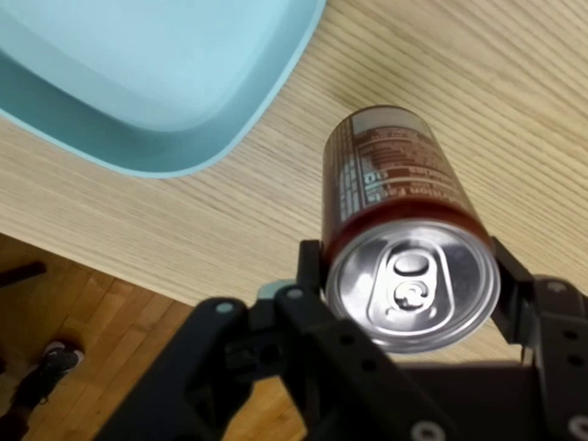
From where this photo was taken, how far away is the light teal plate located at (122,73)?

24.9 cm

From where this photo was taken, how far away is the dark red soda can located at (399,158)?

15.4 cm

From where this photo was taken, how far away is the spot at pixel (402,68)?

24.5 cm

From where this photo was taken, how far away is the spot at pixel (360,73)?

24.7 cm

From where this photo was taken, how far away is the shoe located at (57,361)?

142.5 cm

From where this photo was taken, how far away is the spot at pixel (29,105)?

23.4 cm

